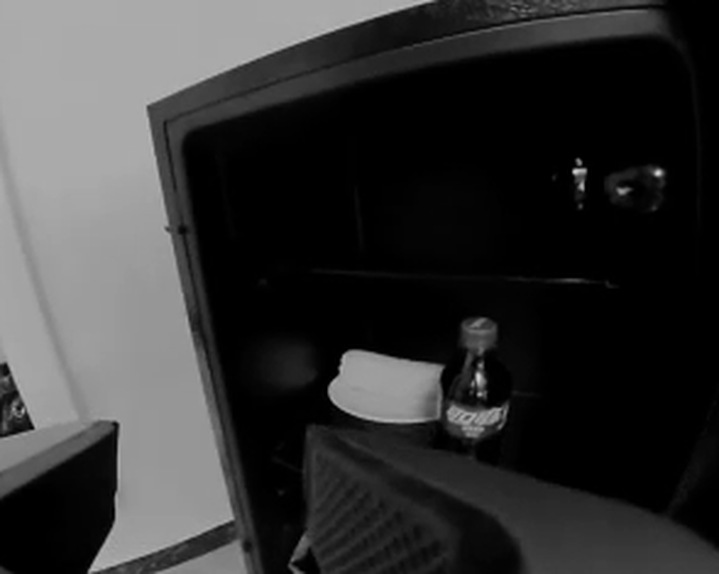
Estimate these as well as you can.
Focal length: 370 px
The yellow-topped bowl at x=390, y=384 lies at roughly 48.4 cm from the camera.
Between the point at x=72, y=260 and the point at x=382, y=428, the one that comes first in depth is the point at x=382, y=428.
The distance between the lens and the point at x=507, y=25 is 16.0 cm.
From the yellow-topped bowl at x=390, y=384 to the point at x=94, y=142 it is 62.2 cm.
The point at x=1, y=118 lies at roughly 37.9 cm from the camera.
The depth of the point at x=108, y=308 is 57.8 cm.
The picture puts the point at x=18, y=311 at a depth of 46.5 cm.
